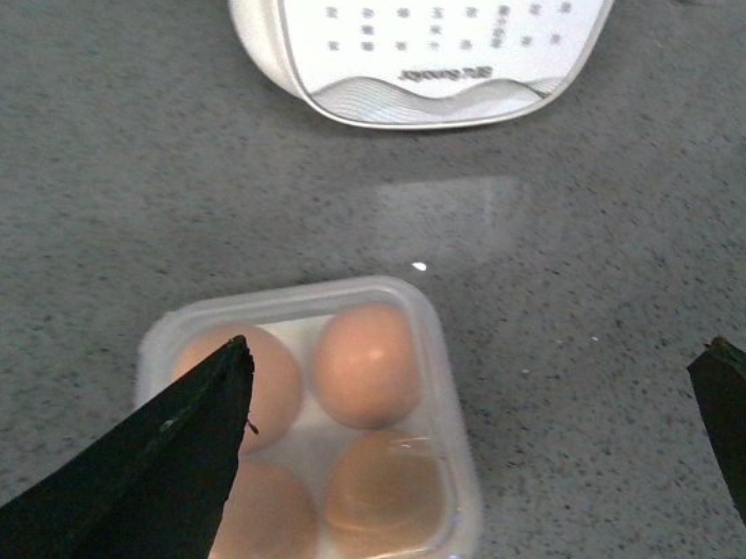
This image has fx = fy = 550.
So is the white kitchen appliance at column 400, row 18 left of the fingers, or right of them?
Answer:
left
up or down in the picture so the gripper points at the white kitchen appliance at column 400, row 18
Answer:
up
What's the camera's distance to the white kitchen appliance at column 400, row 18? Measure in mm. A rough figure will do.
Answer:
236 millimeters
